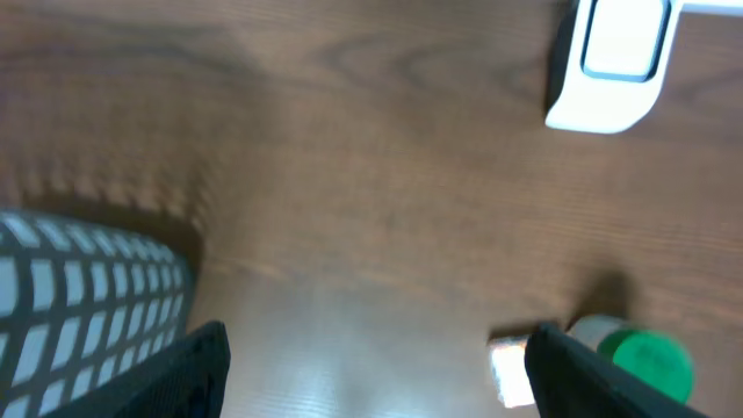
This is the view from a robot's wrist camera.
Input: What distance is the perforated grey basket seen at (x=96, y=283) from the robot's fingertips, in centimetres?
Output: 22.3 cm
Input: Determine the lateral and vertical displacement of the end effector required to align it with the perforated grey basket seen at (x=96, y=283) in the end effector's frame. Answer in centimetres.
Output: left by 17.4 cm and down by 7.3 cm
